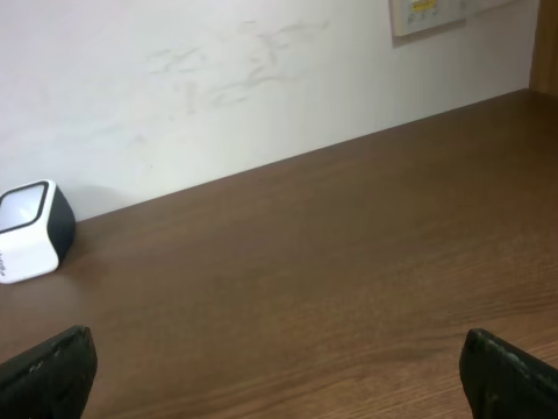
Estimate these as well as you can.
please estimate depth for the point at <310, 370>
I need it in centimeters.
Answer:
27.8 cm.
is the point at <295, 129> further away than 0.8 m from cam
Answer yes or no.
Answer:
No.
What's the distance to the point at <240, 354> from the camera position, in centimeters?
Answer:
30.6 cm.
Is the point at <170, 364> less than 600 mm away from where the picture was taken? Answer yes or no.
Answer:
Yes.
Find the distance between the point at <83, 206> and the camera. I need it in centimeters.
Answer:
60.5 cm.
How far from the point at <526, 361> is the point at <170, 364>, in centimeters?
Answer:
29.4 cm.
